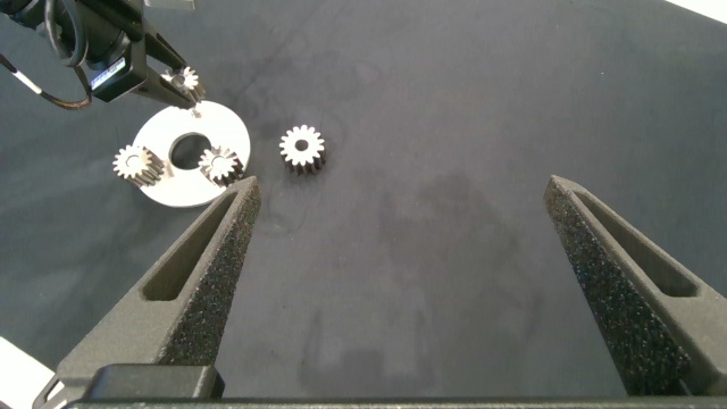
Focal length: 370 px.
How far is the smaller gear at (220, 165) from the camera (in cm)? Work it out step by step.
Physical size ≈ 4.0 cm
Edges: (208, 178), (234, 152)
Apparent size = √((234 − 208)² + (178 − 152)²) = 37 px
Distance from the camera = focal length × physical size / apparent size = 370 × 4.0 / 37 = 40.0 cm
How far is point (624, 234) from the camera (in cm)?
9.6
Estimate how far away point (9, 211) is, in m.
0.41
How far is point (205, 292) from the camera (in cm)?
8.3
